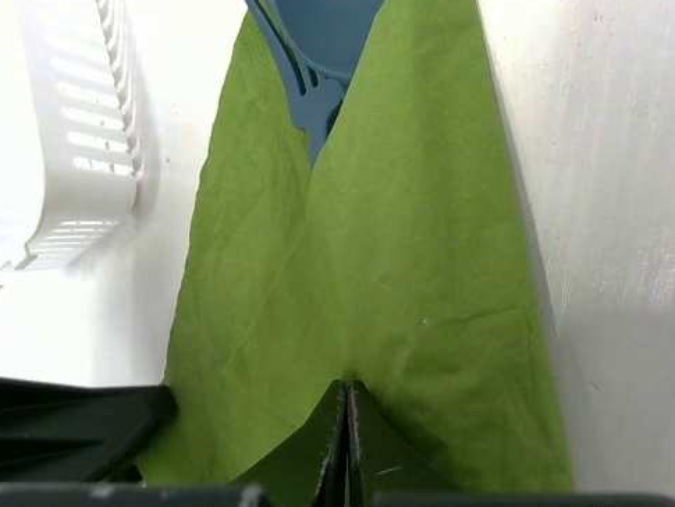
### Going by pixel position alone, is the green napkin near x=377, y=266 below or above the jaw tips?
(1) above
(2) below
(1)

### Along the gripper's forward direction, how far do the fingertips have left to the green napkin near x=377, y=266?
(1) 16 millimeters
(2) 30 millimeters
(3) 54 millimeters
(1)

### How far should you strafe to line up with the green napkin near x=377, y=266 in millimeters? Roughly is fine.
Right by 7 millimeters.

